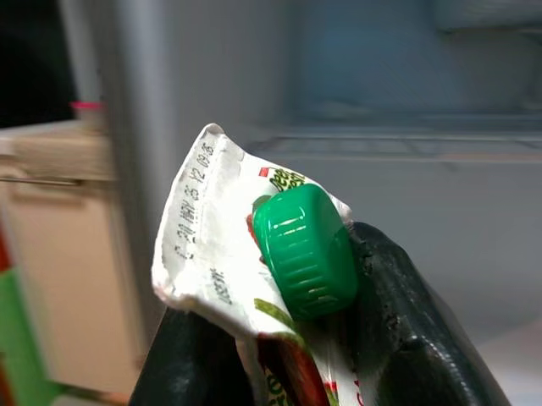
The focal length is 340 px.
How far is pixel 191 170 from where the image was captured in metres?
0.077

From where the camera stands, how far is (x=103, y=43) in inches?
5.79

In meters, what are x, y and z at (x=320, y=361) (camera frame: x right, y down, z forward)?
(0.011, 0.035, 0.072)

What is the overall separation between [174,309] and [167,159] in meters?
0.112

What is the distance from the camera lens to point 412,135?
12.47 inches

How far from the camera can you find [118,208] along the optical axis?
17.4 centimetres

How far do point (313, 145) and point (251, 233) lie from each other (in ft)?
0.733

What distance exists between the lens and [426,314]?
0.058m

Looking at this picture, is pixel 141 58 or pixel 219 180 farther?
pixel 141 58

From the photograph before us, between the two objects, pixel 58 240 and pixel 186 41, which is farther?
pixel 58 240

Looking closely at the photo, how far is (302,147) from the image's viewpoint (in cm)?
27.8

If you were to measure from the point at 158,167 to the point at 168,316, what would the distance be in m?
0.113

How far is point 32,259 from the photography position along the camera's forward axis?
88.6 cm

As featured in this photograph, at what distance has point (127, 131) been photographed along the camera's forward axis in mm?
159

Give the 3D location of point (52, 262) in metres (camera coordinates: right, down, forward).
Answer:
(-0.559, 0.167, 0.877)

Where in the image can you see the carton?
[254,287]

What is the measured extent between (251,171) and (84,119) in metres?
0.879
